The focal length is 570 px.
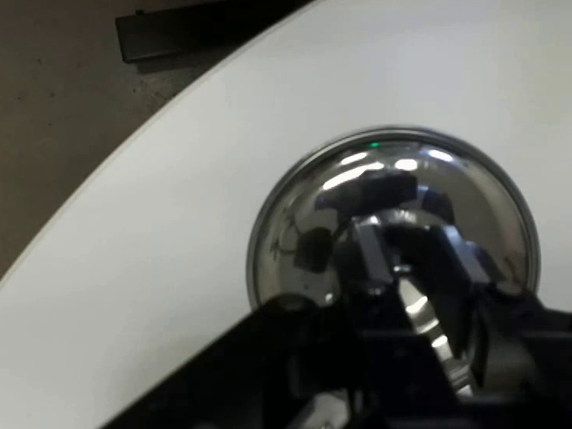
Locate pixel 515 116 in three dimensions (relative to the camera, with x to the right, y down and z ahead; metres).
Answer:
(0.106, -0.045, 0.257)

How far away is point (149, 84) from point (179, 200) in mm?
796

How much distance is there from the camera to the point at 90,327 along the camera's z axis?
0.855 feet

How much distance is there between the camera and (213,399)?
0.308ft

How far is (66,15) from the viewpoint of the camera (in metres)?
0.980

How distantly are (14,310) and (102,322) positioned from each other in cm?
4.0

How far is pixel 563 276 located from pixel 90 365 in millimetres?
221

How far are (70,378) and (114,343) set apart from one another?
0.025 meters

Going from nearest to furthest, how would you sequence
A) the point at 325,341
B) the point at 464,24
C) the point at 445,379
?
the point at 445,379, the point at 325,341, the point at 464,24

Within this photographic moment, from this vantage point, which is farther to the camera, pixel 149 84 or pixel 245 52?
pixel 149 84

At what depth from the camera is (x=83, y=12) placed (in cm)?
98.1

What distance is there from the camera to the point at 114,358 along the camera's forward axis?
10.29 inches

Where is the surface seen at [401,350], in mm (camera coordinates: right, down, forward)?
(20, 24, 100)

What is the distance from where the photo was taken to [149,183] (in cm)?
25.7

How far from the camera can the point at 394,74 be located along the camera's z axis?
256 millimetres

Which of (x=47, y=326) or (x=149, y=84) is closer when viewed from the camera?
(x=47, y=326)

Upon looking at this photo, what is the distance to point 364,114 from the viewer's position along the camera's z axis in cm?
25.7

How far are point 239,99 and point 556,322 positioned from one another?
0.570 feet

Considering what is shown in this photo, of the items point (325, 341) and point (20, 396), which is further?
point (20, 396)

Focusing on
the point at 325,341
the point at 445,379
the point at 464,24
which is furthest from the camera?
the point at 464,24

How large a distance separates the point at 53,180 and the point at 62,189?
0.068ft

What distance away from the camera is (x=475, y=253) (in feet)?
0.487

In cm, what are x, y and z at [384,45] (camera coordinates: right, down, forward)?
(4.5, -7.7, 25.5)
